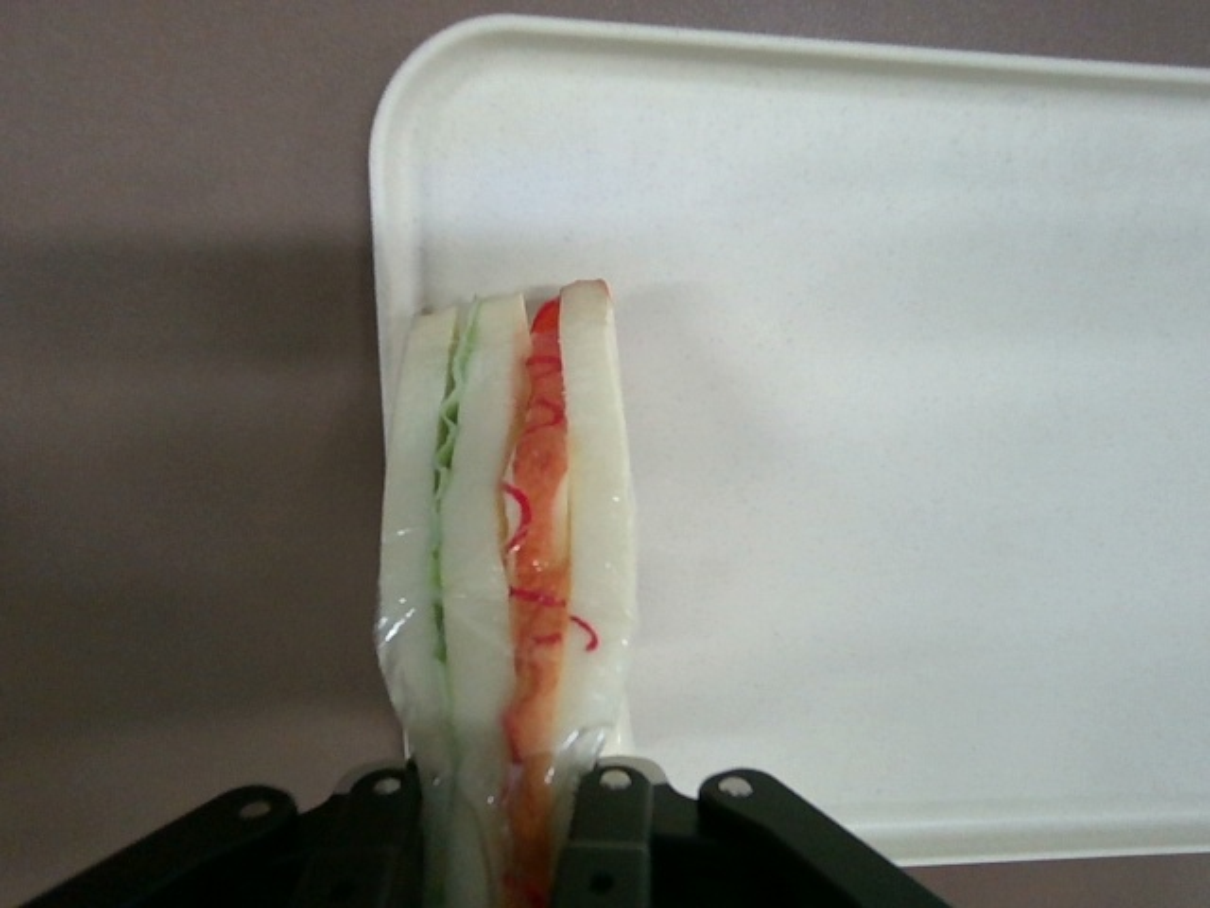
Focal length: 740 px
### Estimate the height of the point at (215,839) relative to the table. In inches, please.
It's 5.2 inches up.

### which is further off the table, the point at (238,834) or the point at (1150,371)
It's the point at (238,834).

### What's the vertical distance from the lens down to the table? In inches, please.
It's 8.2 inches up.

